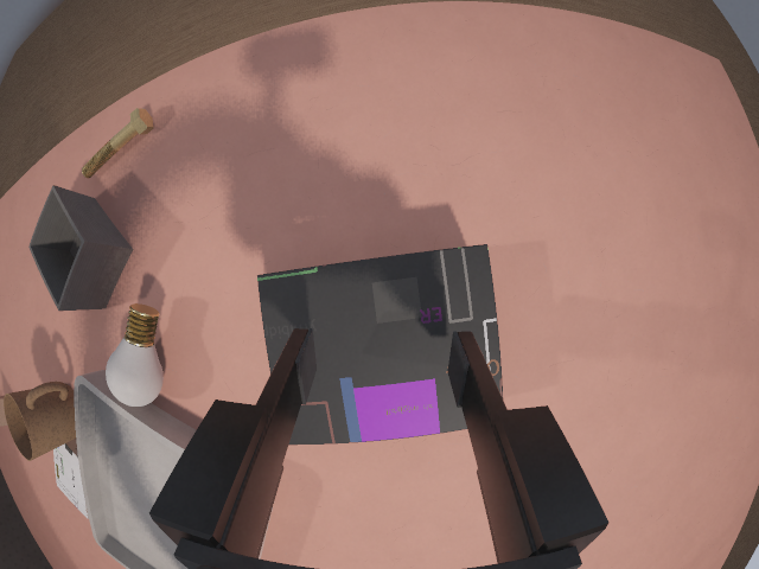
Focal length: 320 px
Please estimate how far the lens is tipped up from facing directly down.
about 3 degrees
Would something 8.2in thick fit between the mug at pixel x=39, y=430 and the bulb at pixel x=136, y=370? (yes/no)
no
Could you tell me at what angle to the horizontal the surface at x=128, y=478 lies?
about 0 degrees
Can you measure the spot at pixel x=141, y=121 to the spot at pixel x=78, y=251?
about 5.1in
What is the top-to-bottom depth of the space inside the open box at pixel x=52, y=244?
about 2.2in
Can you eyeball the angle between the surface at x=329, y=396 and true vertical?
about 90 degrees
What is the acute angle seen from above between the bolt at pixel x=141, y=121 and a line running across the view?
about 25 degrees
